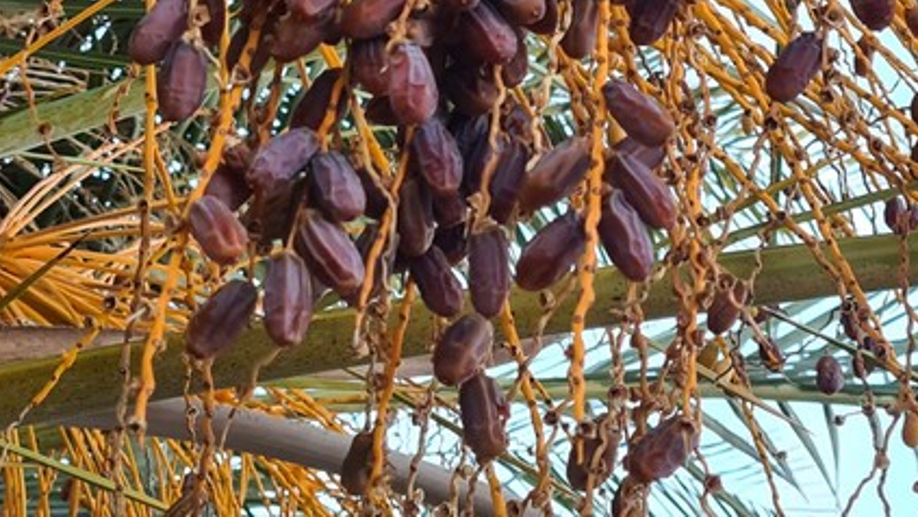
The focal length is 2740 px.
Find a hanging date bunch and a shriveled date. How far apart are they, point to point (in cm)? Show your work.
Hanging date bunch: pixel (430, 55), depth ~ 109.1 cm
Shriveled date: pixel (287, 300), depth ~ 102.2 cm
Gap in the image plane ~ 10.3 cm
Depth gap = 109.1 - 102.2 = 6.9 cm
Distance = sqrt(gap in the image plane**2 + depth gap**2) = sqrt(10.3**2 + 6.9**2) = 12.4 cm
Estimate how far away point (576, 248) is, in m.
1.065
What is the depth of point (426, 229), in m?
1.082
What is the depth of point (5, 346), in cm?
147.8
